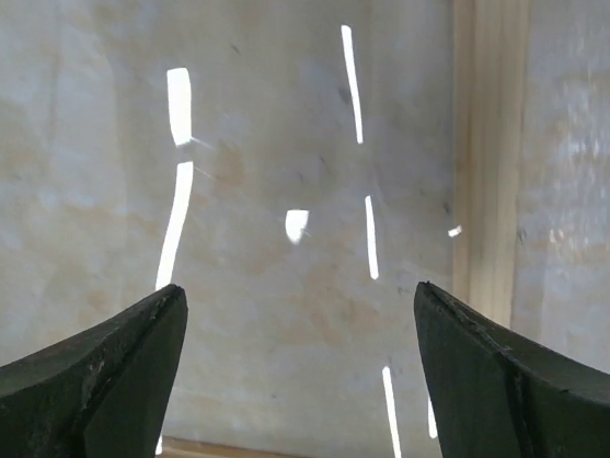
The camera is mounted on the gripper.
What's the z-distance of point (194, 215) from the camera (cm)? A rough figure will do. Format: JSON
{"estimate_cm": 21}
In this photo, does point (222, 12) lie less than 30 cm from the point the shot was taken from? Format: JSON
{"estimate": true}
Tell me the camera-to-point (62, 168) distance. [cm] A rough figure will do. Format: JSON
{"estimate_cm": 22}
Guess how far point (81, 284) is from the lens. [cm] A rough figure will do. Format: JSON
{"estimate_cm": 25}
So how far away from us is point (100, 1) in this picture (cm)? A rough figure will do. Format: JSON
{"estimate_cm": 18}
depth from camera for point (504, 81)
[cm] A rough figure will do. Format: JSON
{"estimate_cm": 16}
